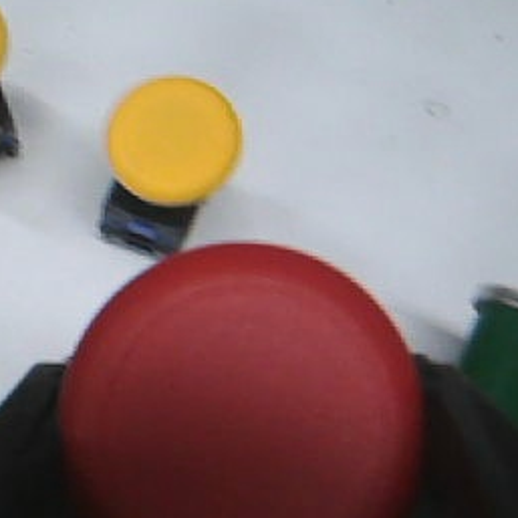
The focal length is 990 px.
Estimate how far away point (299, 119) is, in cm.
35.9
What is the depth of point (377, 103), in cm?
36.5
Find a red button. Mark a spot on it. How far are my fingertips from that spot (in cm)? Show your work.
Where the fingertips would meet: pixel (236, 489), depth ≈ 11.6 cm
Red button: pixel (240, 408), depth ≈ 9.9 cm
Ahead = object depth − fingertip depth = 9.9 − 11.6 = -1.7 cm
Right of the fingertips ≈ 0.1 cm
Down from the fingertips ≈ -1.3 cm
Straight-line distance = √(ahead² + right² + down²) = √((-1.7)² + 0.1² + (-1.3)²) = 2.1 cm
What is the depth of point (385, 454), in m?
0.099
